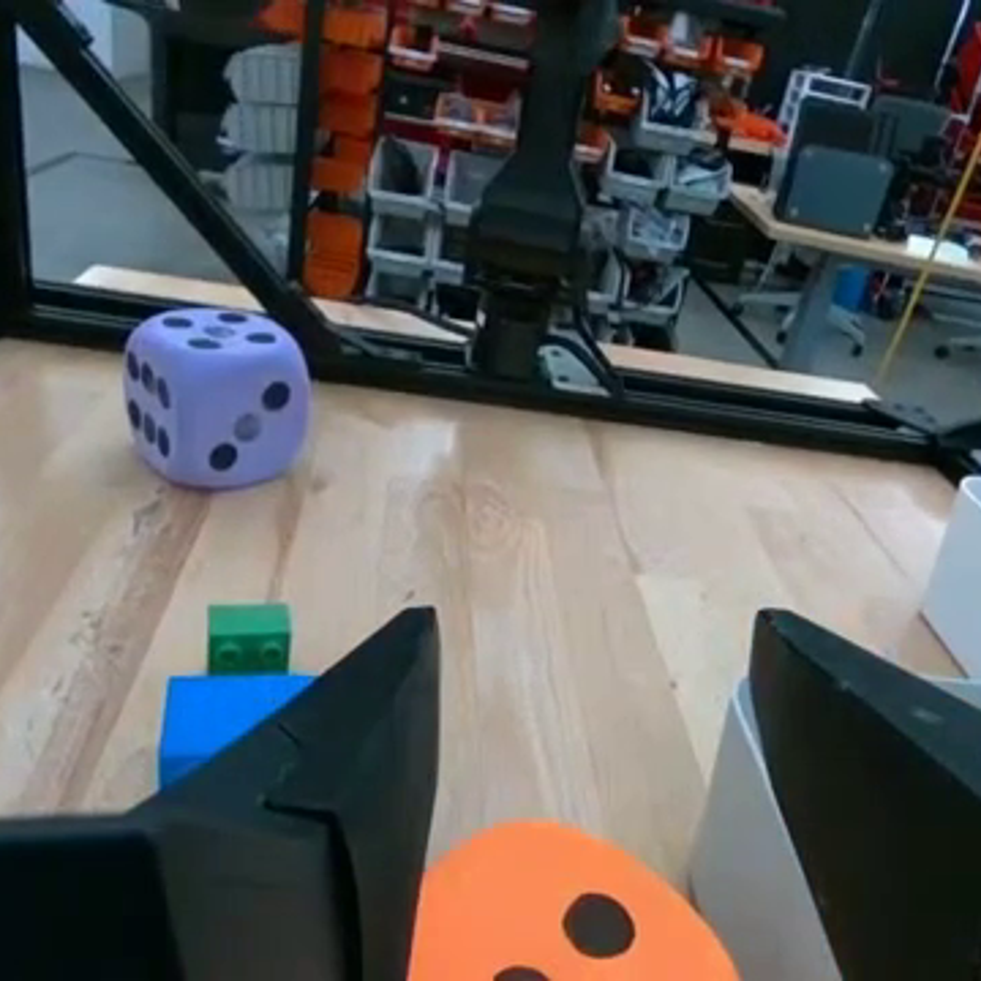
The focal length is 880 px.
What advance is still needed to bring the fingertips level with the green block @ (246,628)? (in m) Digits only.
0.21

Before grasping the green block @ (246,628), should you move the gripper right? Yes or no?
no

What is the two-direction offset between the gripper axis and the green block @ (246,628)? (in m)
left: 0.12 / down: 0.11

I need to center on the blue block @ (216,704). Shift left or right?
left

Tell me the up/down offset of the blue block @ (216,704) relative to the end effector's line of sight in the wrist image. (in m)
down: 0.12

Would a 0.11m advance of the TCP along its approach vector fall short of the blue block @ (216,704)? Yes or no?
yes

